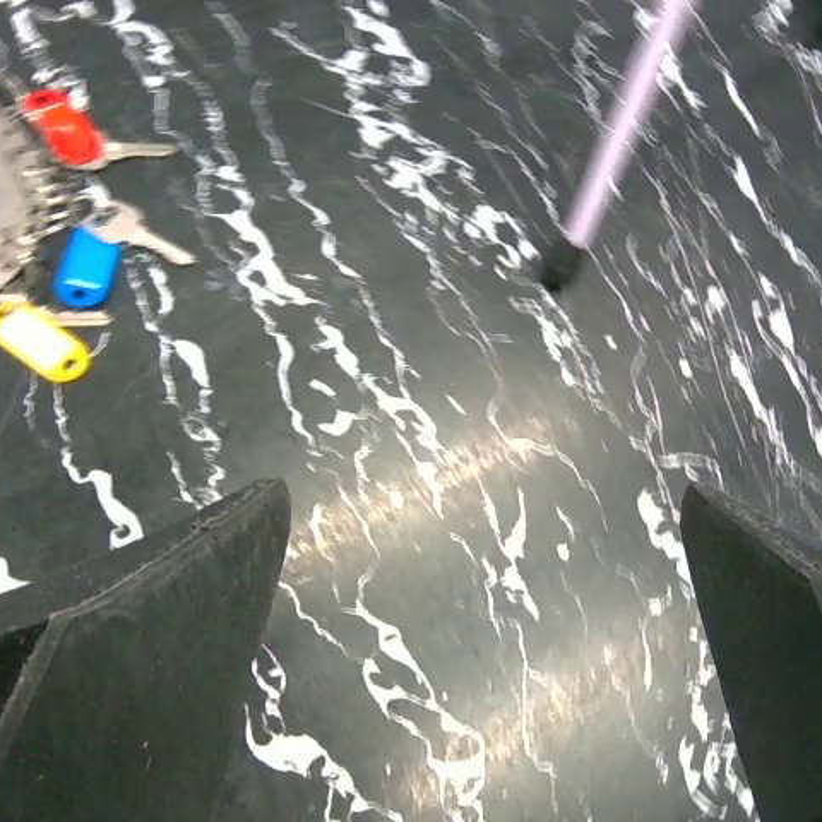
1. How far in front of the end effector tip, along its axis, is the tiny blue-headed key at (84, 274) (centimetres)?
Something like 17.8 cm.
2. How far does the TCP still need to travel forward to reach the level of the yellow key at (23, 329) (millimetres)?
147 mm from the fingertips.
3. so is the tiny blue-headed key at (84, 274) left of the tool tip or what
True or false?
true
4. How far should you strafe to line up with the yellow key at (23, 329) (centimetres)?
For the yellow key at (23, 329): 21.8 cm left.
